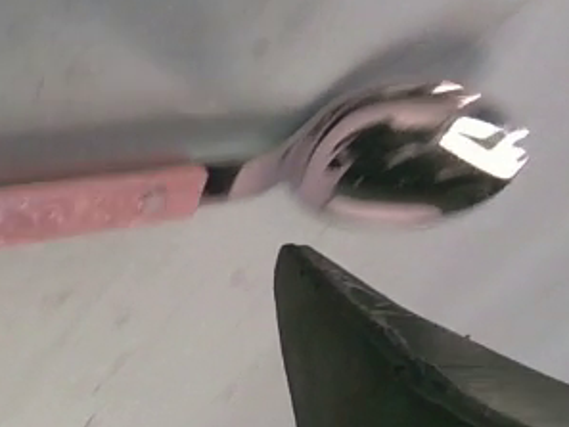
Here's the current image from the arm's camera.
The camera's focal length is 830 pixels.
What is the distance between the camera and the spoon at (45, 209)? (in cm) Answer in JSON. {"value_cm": 14.8}
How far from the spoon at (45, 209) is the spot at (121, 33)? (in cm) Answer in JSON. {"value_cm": 3.6}
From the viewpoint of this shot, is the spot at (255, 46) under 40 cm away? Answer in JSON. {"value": true}
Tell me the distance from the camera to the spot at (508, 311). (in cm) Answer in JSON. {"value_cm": 40.4}
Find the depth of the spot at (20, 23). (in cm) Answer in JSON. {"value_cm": 12.3}
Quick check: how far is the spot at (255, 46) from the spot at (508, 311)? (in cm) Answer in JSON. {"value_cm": 27.0}
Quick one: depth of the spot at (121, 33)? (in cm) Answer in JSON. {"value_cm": 13.9}
